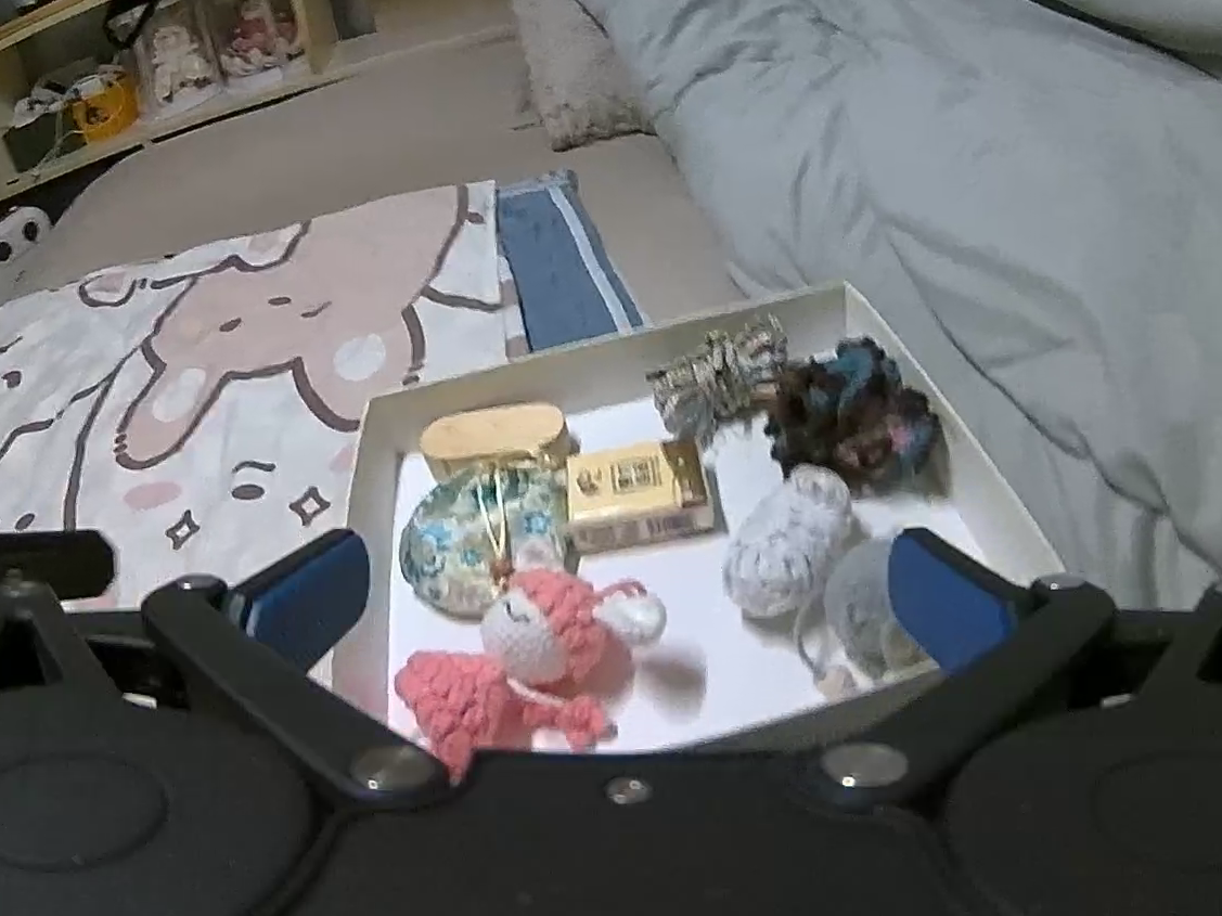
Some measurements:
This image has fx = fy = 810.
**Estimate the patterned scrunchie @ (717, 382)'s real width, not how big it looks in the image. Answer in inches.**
about 2.2in

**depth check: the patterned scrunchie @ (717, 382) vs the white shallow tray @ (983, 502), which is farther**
the patterned scrunchie

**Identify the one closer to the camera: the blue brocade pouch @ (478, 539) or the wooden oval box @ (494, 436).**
the blue brocade pouch

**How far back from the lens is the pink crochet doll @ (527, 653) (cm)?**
about 32.7cm

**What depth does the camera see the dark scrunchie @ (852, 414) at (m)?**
about 0.410m

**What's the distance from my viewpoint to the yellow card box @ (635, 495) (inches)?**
about 16.3in

